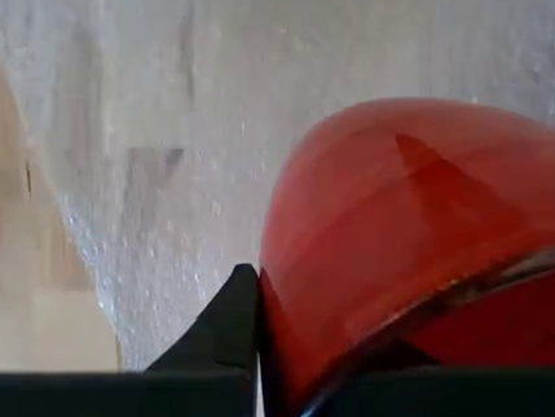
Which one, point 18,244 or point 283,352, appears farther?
point 18,244

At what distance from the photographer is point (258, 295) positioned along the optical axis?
0.086m

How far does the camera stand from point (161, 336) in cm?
21.0

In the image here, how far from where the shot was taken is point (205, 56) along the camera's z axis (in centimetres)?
19.3

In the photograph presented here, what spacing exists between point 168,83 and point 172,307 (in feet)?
0.361

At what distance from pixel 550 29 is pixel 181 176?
7.01 inches

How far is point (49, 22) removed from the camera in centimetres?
18.5

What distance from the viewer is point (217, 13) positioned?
0.625 ft

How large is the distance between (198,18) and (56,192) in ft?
0.353

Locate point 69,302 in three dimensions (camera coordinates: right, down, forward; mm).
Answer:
(-108, 49, 204)

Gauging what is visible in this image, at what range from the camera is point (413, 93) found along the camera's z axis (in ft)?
0.662

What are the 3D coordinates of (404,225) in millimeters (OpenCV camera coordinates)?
(21, 3, 74)

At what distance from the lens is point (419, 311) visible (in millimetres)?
60

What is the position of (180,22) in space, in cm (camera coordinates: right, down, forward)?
(-4.5, -8.5, 19.0)

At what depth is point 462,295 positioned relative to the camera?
0.197ft

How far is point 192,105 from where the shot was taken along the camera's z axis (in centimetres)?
19.6

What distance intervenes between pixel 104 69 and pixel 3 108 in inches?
2.12

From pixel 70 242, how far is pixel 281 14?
0.149 metres

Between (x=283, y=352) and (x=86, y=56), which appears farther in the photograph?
(x=86, y=56)

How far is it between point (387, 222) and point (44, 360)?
0.687ft

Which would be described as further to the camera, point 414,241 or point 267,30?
point 267,30
